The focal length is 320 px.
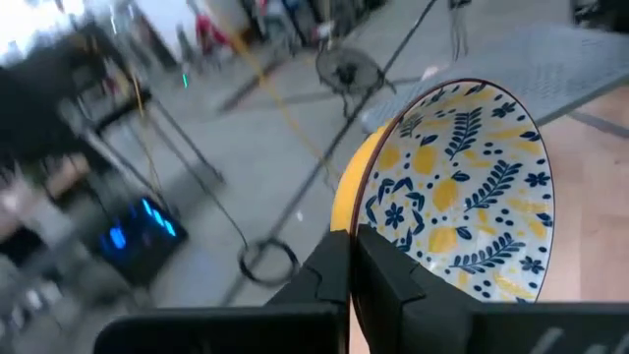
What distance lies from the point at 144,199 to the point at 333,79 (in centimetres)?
174.3

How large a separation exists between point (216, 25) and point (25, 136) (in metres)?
3.305

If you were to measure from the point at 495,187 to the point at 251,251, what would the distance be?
184.6 centimetres

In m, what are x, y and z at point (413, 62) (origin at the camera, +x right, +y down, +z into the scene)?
(0.866, -1.059, 2.851)

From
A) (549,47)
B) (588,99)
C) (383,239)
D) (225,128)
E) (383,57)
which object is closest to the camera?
(383,239)

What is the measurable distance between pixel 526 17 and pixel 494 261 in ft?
10.386

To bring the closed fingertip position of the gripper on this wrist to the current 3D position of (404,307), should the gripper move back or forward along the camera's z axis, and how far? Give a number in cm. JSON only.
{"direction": "back", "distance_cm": 5.3}

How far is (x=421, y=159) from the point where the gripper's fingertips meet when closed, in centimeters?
6.9

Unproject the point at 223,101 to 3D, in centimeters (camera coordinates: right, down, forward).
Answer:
(-131.2, -110.1, 446.1)

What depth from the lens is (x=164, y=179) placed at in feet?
10.067

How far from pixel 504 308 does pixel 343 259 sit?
4.5cm

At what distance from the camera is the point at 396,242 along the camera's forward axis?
0.506 feet

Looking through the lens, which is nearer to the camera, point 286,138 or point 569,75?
point 569,75

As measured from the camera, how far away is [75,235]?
2281 millimetres

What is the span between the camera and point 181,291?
2.040 metres

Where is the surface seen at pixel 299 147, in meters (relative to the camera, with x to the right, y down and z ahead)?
(-0.150, -0.281, 2.703)

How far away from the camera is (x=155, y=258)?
2.289 metres

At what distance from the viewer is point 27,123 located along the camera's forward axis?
7.162 ft

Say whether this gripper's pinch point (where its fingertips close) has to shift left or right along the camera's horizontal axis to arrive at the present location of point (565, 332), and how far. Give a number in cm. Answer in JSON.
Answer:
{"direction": "right", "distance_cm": 1.8}

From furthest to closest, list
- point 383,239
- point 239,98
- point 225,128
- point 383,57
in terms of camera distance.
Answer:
point 239,98 → point 225,128 → point 383,57 → point 383,239

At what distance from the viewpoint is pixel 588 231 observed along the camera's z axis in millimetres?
374

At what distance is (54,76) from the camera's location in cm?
220.2

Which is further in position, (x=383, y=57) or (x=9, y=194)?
(x=383, y=57)

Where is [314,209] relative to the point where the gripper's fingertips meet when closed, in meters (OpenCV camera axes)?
(-0.023, 0.174, 1.967)

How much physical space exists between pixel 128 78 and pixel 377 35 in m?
2.596

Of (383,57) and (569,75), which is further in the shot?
(383,57)

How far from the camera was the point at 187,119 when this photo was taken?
443.8 centimetres
